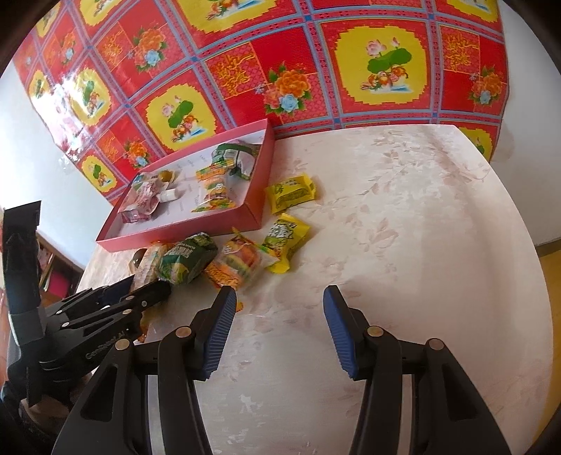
Find which of the point at 240,131 and the point at 229,287 lies farther from the camera.
The point at 240,131
At what distance from the camera does the point at 180,193 appear?
28.0 centimeters
Please give distance of the point at 240,131 from the point at 171,309.
24.9 centimeters
Please report the distance between the lens and the point at 152,260.
18.3 centimeters
If I'm looking through this camera, how far away is the point at 286,316?
13.8 centimeters
Camera-to-point at 226,354 range?
13.2 centimeters
